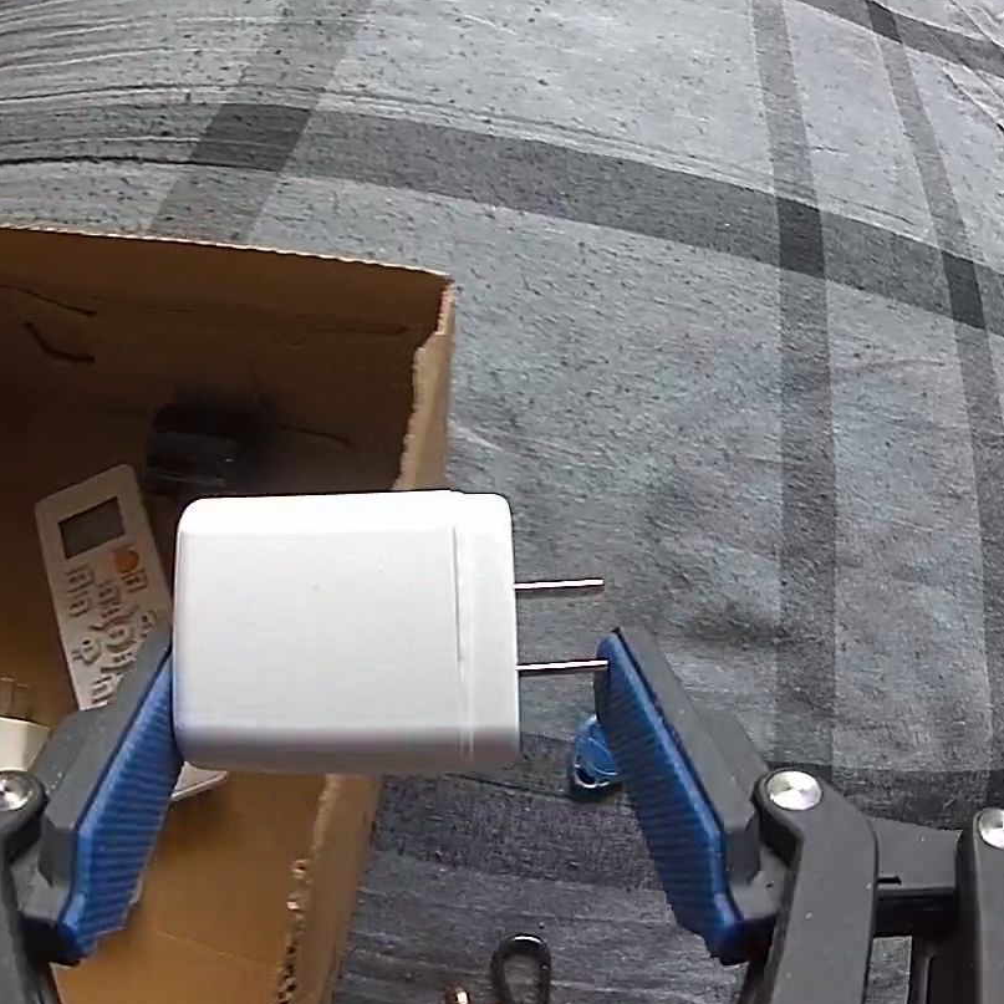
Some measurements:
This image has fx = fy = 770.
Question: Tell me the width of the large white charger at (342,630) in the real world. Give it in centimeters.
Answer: 4.9 centimeters

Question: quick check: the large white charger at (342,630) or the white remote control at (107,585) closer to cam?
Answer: the large white charger

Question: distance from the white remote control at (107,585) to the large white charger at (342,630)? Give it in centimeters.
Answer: 20.0 centimeters

